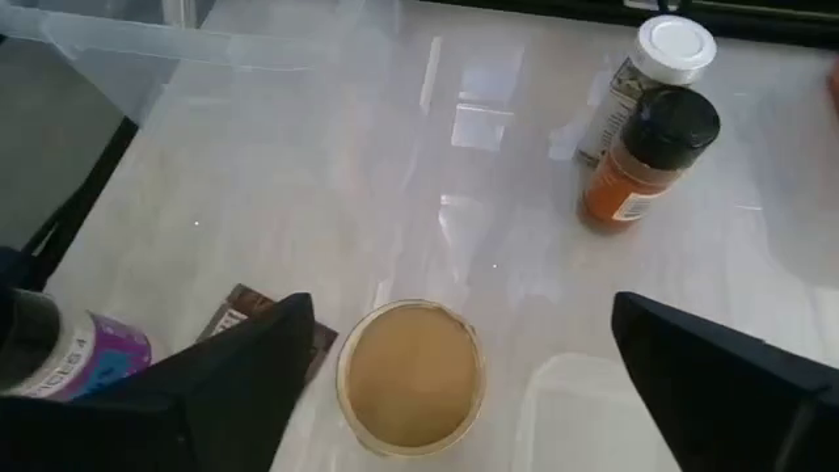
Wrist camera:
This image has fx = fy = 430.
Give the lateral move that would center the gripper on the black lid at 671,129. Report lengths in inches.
Right: 5 in
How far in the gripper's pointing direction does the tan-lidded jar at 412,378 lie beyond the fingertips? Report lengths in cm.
Approx. 4 cm
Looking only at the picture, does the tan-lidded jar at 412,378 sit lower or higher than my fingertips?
Lower
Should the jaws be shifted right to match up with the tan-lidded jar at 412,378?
No
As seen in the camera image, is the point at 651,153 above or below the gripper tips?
Above
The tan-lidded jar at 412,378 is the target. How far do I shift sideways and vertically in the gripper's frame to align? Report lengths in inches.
Left: 1 in, down: 2 in
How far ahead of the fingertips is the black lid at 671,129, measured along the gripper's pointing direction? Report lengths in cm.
Approx. 14 cm
